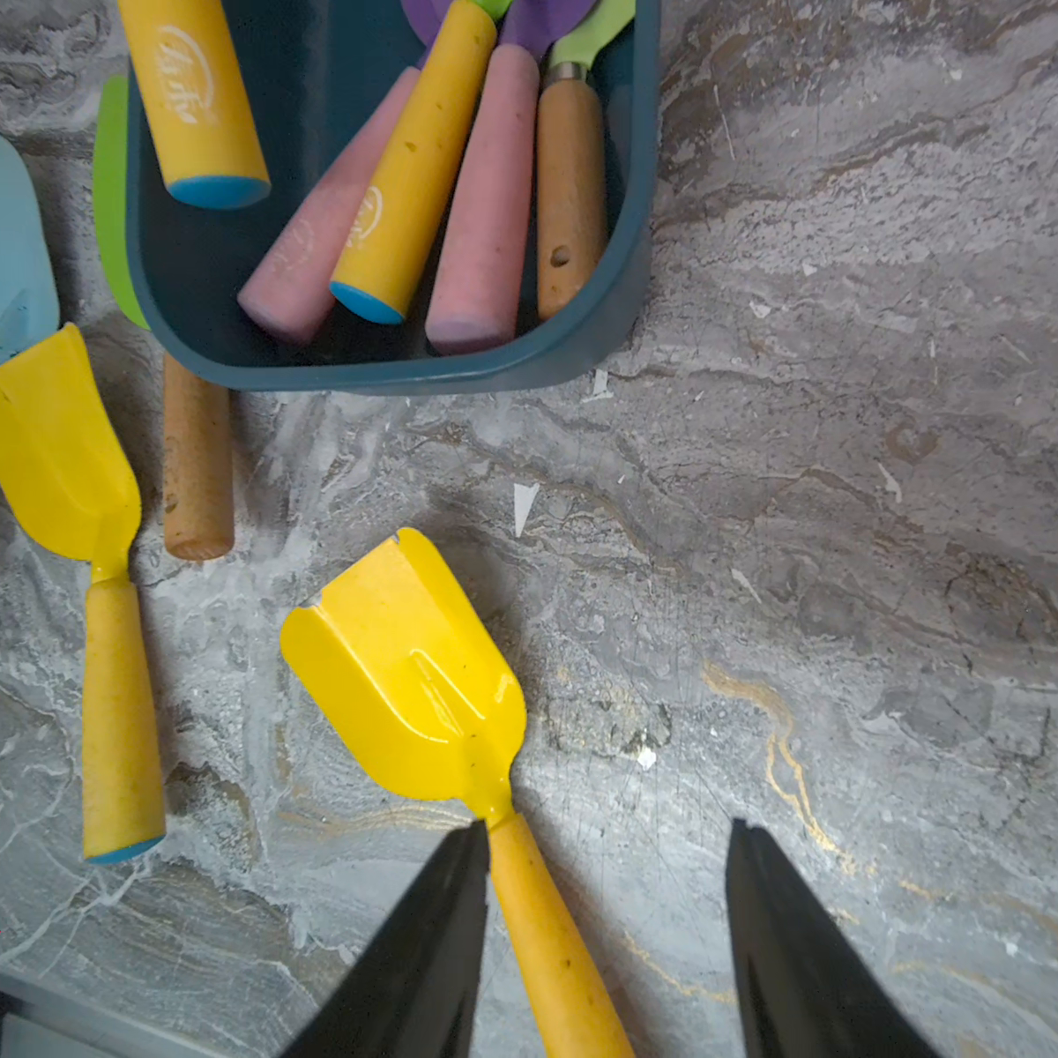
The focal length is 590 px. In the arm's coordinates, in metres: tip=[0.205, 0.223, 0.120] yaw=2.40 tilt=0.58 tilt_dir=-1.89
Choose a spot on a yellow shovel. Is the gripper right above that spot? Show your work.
Yellow shovel: pixel (32, 406)
Where the gripper would land: (699, 700)
Gap right in the picture ≈ -0.281 m
Gap up in the picture ≈ 0.103 m
Picture right, in the arm's axes = (cos(yaw), sin(yaw)) = (cos(2.40), sin(2.40)) = (-0.737, 0.675)
Picture up, in the arm's axes = (-sin(yaw), cos(yaw)) = (-0.675, -0.737)
Move = gap right · picture right + gap up · picture up = -0.281 · (-0.737, 0.675) + 0.103 · (-0.675, -0.737) = (0.138, -0.266) m
Target = tip + move = (0.205, 0.223) + (0.138, -0.266) = (0.343, -0.043) m
Length of the move = √(0.138² + (-0.266)²) = 0.300 m
Lined up (within 0.02 m)? 0.300 ≥ 0.02, so no
